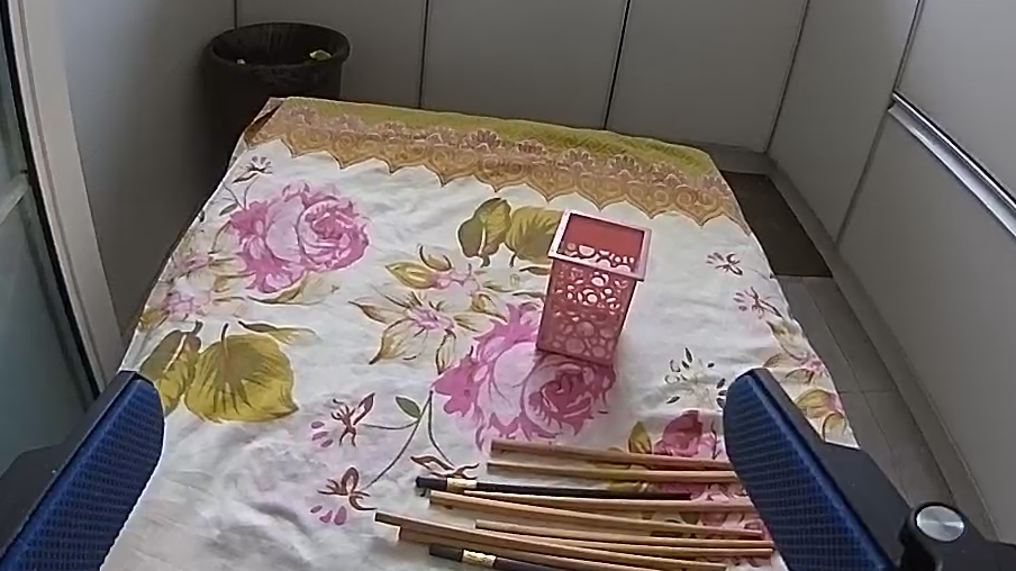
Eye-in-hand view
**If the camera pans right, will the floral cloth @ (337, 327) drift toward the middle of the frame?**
No.

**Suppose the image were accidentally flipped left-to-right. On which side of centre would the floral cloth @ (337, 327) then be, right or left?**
Right.

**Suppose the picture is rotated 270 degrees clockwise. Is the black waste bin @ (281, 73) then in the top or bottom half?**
Bottom.

